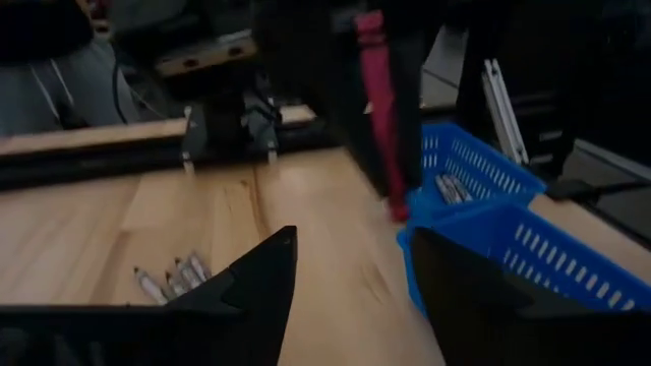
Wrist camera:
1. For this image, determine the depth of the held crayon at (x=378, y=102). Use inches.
approx. 4.5 in
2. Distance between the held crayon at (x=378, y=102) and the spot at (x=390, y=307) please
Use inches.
approx. 7.2 in
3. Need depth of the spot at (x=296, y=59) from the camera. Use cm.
approx. 12.7 cm
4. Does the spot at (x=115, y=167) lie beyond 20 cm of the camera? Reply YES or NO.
YES
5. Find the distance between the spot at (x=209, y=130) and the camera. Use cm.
approx. 42.7 cm
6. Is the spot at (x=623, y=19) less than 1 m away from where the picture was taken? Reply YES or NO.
YES
